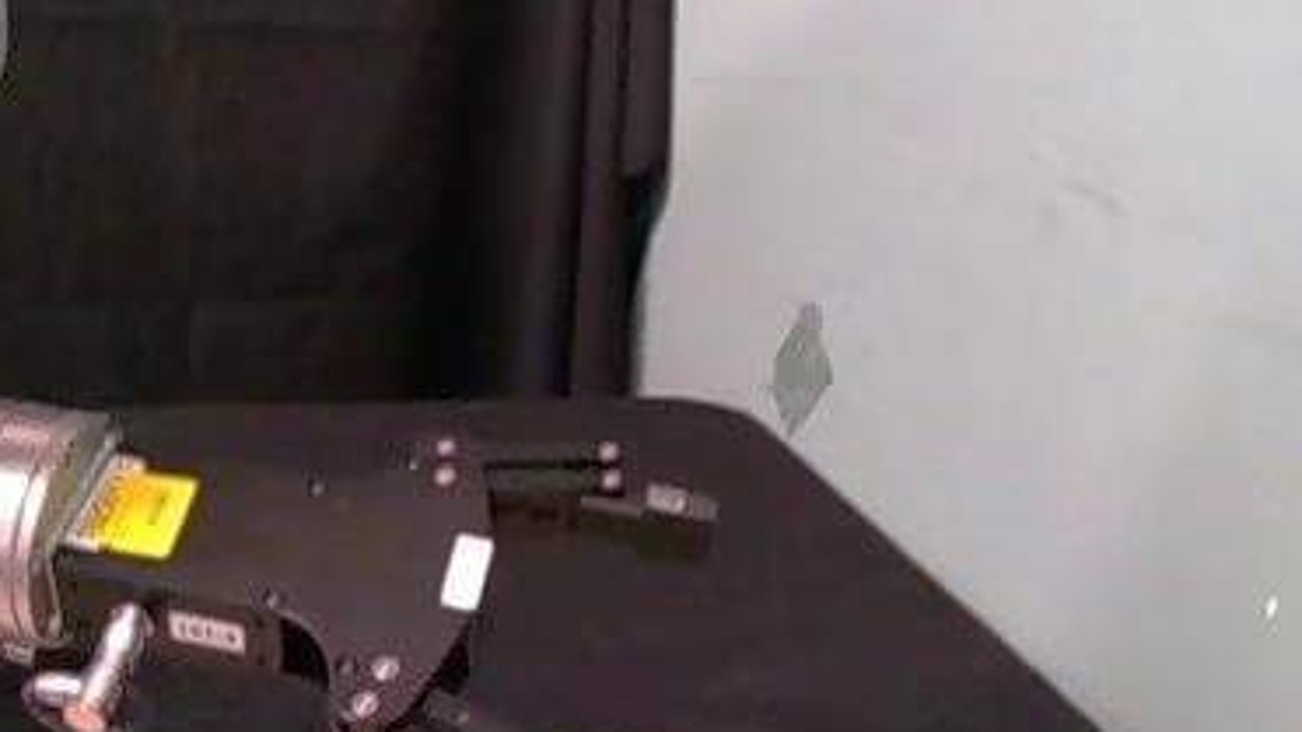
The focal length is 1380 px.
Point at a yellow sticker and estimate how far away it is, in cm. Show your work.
Pixel: (138, 516)
Edges: (98, 496), (185, 525)
Apparent size = √((185 - 98)² + (525 - 496)²) = 92 px
Physical size ≈ 2.2 cm
Distance from the camera = focal length · physical size / apparent size = 1380 · 2.2 / 92 = 33.0 cm
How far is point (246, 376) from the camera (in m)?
0.961
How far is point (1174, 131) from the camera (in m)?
0.481
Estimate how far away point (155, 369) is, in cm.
93.3
